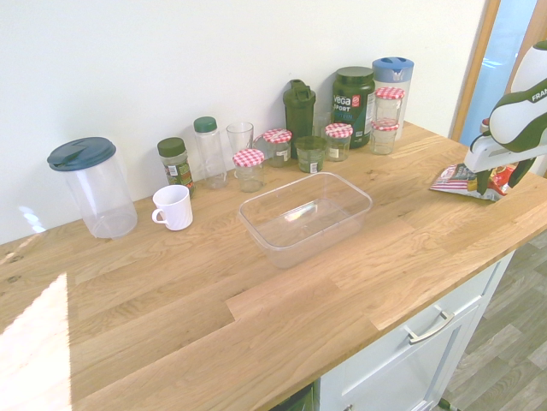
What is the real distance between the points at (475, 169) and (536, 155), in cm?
13.3
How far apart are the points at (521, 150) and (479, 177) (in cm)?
24.7
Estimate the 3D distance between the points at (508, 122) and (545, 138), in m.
0.059
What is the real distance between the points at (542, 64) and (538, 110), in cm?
13.4
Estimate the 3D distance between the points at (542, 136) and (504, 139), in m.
0.049
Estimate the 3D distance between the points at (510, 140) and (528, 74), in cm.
14.1
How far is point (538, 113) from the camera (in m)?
0.493
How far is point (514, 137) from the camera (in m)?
0.540
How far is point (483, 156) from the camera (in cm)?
69.9
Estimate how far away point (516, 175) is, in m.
0.792
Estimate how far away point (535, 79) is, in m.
0.581
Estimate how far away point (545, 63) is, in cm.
55.9
